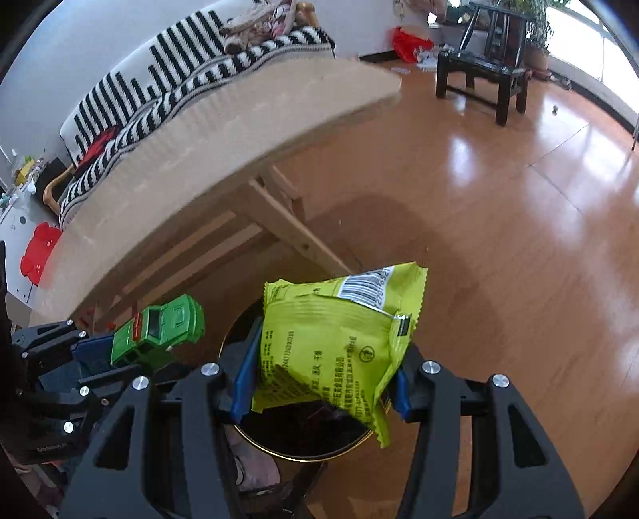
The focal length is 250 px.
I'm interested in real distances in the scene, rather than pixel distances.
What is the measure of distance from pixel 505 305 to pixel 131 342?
69.8 cm

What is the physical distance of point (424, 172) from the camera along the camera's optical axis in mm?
756

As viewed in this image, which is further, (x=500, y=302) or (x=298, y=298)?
(x=500, y=302)

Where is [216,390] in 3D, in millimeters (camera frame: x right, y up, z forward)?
(-35, -43, 69)

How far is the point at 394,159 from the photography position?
821mm

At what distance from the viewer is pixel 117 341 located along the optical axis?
0.124m

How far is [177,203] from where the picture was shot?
0.712 ft

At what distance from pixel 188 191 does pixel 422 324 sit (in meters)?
0.536

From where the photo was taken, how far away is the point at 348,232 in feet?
2.309

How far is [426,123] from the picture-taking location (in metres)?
0.912

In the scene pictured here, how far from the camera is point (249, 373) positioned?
81mm

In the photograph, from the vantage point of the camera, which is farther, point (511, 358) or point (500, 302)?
point (500, 302)

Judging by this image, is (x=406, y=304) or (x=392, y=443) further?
(x=392, y=443)

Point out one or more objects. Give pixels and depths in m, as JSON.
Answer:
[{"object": "striped sofa", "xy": [168, 80], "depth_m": 0.922}, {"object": "yellow-green snack packet", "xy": [332, 343], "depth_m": 0.088}]

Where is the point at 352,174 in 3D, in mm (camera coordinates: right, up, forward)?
(112, 310, 825)

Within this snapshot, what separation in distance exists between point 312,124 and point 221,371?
22.7cm

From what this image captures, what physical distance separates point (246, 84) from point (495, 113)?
114.1cm

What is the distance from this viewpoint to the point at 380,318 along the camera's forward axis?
3.67 inches
